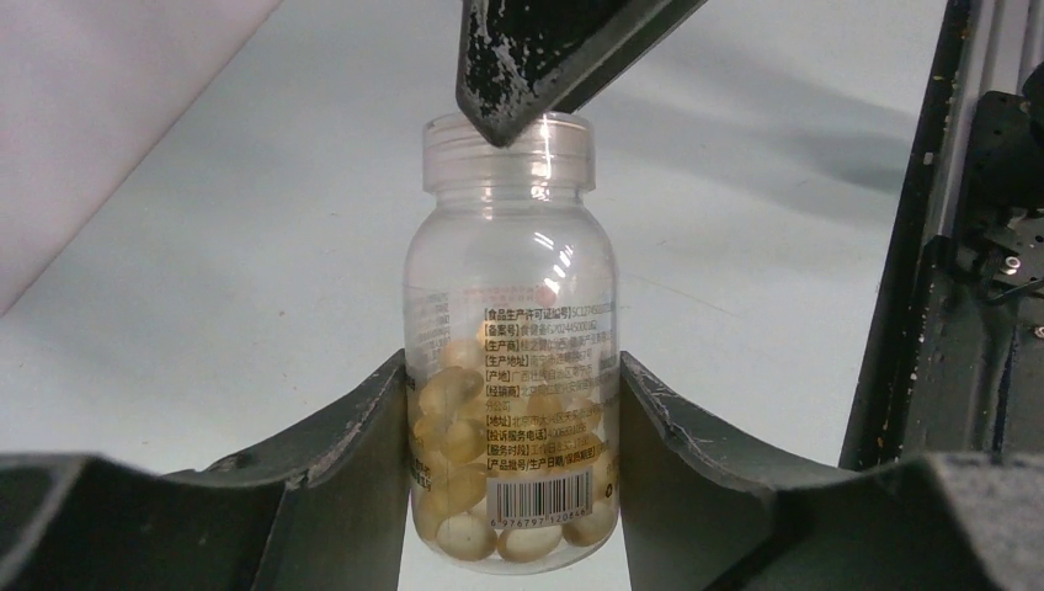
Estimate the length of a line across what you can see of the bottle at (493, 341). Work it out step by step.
Real size ≈ 4.9 cm
Opposite edges: (404, 343), (617, 340)
Size in the image = √((617 − 404)² + (343 − 340)²) = 213 px
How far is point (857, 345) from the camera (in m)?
0.41
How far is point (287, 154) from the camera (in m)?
0.54
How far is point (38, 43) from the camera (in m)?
0.44
